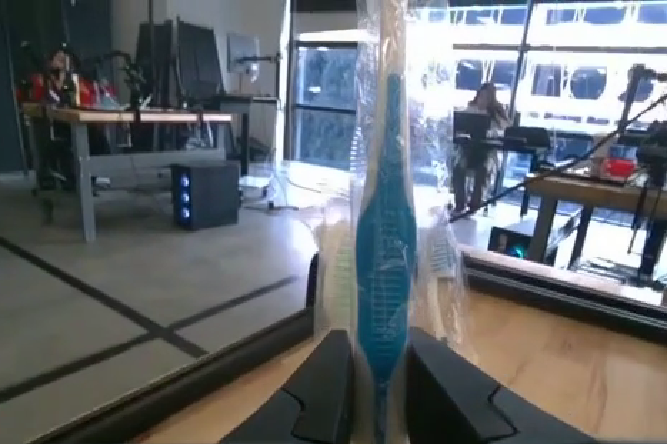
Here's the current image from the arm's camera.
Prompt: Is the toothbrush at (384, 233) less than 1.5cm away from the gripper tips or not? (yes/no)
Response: no

